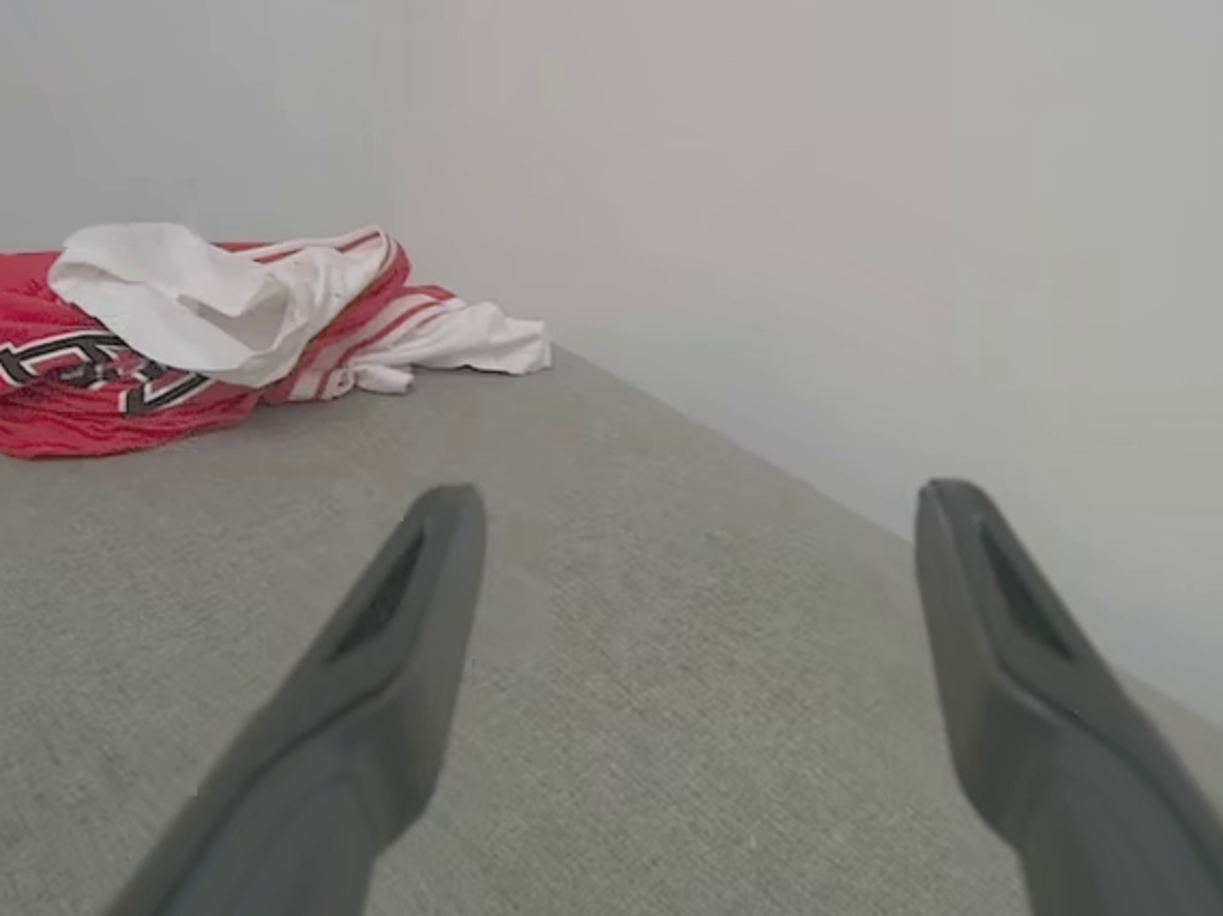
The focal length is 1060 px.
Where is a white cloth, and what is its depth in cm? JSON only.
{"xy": [224, 314], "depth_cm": 43.5}
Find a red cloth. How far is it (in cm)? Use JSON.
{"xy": [16, 361], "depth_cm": 41.7}
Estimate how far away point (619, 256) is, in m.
0.694
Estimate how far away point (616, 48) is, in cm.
65.8
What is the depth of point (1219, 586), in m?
0.490
